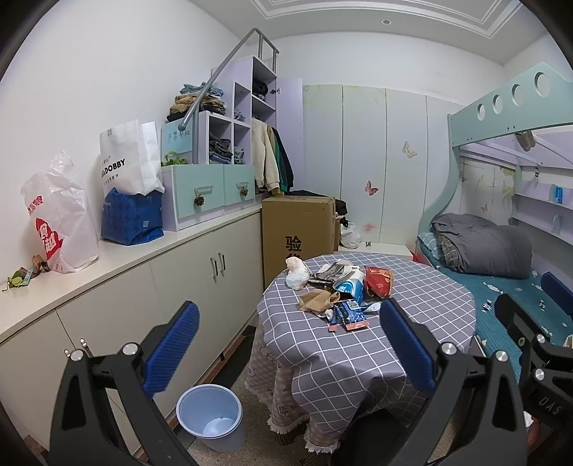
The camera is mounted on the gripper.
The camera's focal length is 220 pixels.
Question: is the point at column 375, row 103 nearer to camera compared to the point at column 439, row 279
Write 1 for yes and 0 for no.
Answer: 0

Question: is the point at column 319, row 169 nearer to camera compared to the point at column 404, row 256
Write 1 for yes and 0 for no.
Answer: 0

Question: is the point at column 302, row 388 nearer to camera compared to the point at column 251, row 275
Write 1 for yes and 0 for no.
Answer: 1

Question: What's the depth of the point at column 424, row 144 in this frame?
Answer: about 1.60 m

